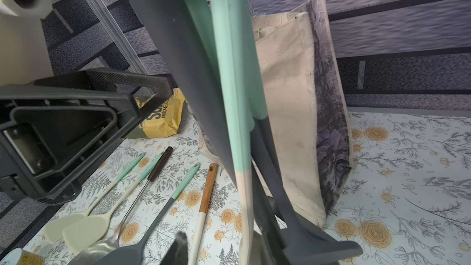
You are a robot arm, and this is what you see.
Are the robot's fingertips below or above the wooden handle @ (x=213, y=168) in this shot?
below
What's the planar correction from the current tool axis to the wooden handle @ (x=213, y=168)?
left: 23 millimetres, down: 219 millimetres
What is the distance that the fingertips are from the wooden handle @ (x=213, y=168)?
approximately 412 millimetres
